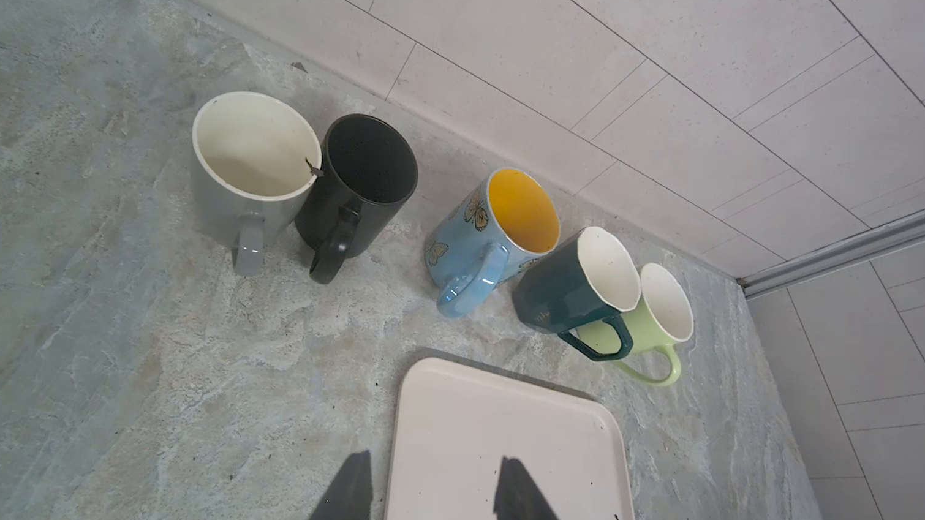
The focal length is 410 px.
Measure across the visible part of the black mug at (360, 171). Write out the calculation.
Physical span ≈ 12.1 cm
Edges: (304, 240), (395, 130)
Apparent span = √((395 - 304)² + (240 - 130)²) = 143 px
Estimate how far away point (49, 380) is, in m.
0.249
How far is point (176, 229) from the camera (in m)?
0.321
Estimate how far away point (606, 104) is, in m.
0.528
